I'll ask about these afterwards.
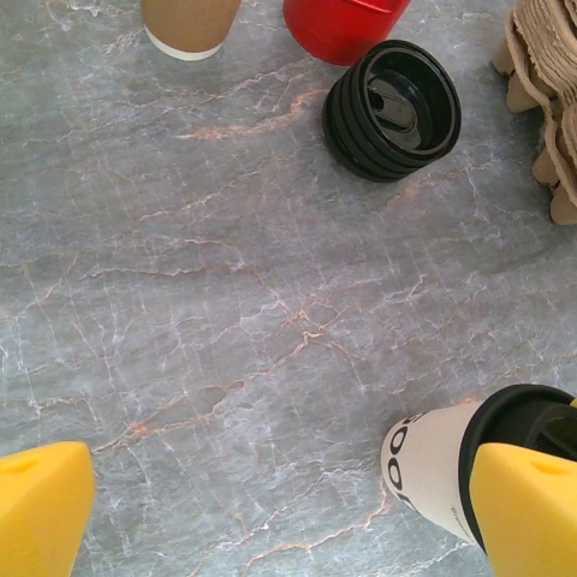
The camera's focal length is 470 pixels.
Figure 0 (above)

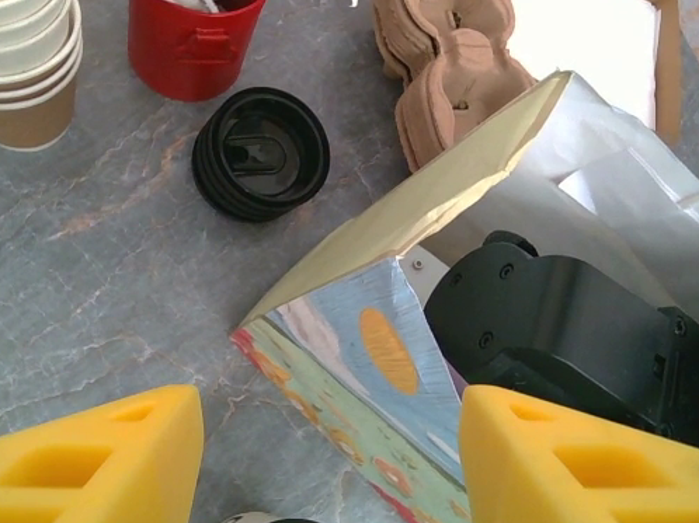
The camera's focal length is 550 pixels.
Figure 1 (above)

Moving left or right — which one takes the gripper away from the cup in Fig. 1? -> right
